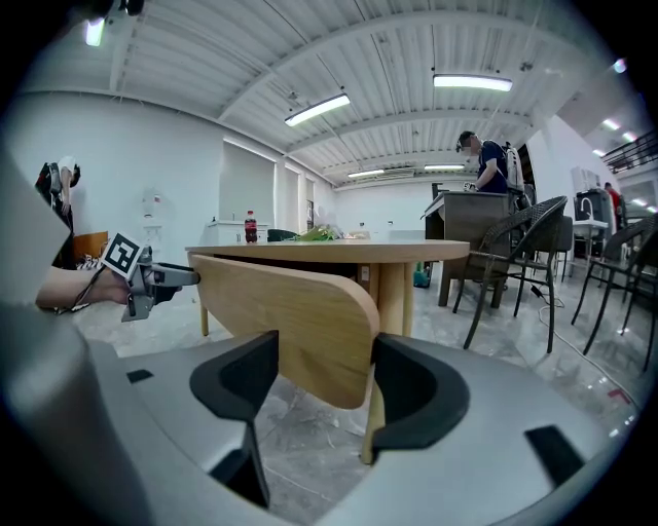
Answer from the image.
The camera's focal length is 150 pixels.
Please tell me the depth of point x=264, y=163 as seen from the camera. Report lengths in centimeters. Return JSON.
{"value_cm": 331.8}
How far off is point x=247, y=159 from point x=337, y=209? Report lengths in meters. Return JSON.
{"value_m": 3.705}
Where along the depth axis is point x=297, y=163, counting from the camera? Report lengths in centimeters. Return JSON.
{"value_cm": 422.2}
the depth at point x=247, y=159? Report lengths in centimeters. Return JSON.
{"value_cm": 287.6}
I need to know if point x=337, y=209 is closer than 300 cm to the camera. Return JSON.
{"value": false}
